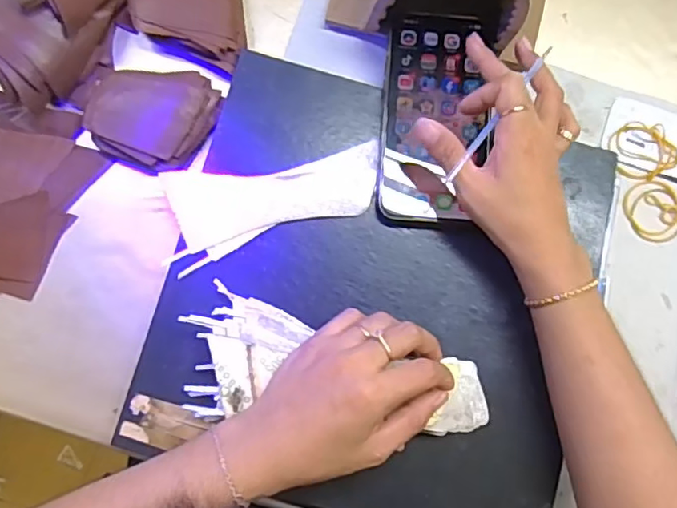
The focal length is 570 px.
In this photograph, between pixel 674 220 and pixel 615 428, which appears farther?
pixel 674 220

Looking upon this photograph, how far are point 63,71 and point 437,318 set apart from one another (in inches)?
13.17

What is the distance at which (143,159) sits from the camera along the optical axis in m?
0.431

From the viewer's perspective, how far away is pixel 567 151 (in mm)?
428

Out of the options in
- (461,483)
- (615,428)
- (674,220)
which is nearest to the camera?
(615,428)

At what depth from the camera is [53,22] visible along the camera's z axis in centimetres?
42.2

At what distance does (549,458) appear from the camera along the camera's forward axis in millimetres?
395

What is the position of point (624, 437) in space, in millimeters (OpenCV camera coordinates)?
(171, 109, 338)

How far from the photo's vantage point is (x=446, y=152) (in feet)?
1.220

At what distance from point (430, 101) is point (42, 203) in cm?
30.3

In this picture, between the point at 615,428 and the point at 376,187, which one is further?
the point at 376,187

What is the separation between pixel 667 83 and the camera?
1.507 feet

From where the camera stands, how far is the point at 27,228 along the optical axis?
1.427 feet

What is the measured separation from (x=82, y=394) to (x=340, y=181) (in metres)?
0.241

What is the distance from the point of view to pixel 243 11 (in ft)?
1.503

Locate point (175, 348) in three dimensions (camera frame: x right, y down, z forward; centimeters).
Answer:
(-11.5, 6.7, 40.5)

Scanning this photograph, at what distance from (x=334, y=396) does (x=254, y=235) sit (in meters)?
0.146

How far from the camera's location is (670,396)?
16.89 inches

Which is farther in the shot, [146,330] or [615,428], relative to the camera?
[146,330]

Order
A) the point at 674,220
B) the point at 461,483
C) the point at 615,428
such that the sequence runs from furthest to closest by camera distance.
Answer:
the point at 674,220, the point at 461,483, the point at 615,428

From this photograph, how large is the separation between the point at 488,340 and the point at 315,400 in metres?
0.149

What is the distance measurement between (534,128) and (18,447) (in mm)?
1172

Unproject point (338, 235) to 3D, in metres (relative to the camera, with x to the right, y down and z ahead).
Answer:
(0.000, -0.013, 0.419)
